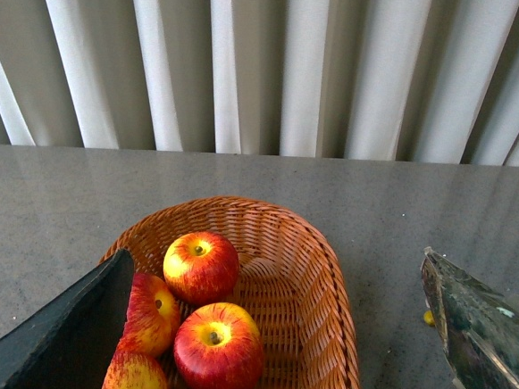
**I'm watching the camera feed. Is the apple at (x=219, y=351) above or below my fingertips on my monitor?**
In the image, the apple at (x=219, y=351) is below the fingertips.

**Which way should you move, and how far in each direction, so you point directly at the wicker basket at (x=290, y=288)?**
Jog 4.5cm right and 22.0cm down.

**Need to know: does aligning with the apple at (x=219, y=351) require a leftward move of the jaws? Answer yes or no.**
Yes

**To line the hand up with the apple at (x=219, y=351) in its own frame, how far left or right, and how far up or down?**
The gripper should go 2.5cm left and 16.1cm down.

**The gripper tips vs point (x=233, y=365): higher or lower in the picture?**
In the picture, the gripper tips appear higher than point (x=233, y=365).

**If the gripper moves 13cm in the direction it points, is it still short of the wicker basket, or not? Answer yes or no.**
Yes

